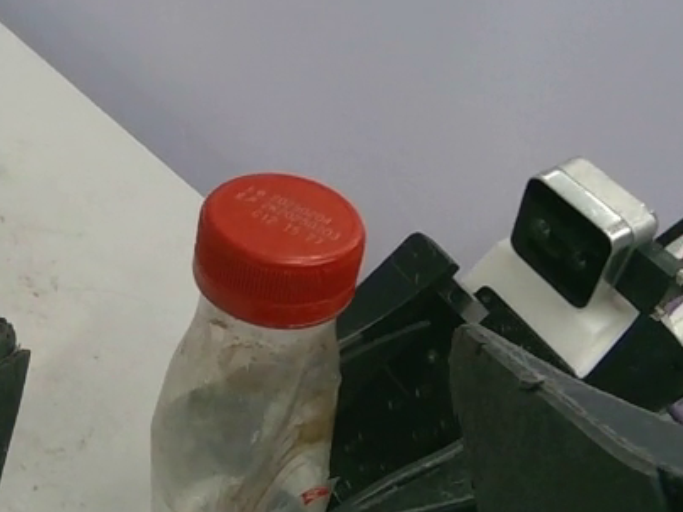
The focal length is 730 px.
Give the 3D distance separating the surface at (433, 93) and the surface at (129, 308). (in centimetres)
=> 35.8 cm
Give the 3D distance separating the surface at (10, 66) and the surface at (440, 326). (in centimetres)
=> 57.6 cm
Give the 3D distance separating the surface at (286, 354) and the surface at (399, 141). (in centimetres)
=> 59.9 cm
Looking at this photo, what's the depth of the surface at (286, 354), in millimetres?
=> 175 mm
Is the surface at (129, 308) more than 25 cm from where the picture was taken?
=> yes
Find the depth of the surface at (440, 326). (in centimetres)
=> 29.8 cm
